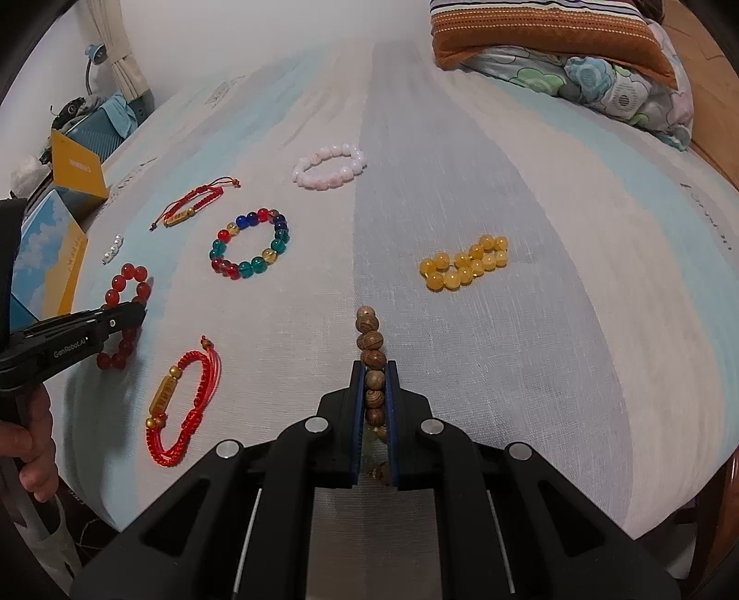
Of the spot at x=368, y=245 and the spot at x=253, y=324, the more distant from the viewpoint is the spot at x=368, y=245.
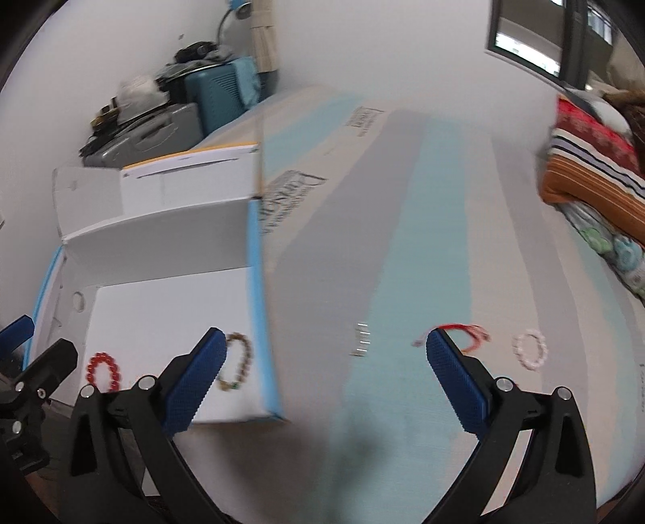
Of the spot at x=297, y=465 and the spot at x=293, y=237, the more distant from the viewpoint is the spot at x=293, y=237.
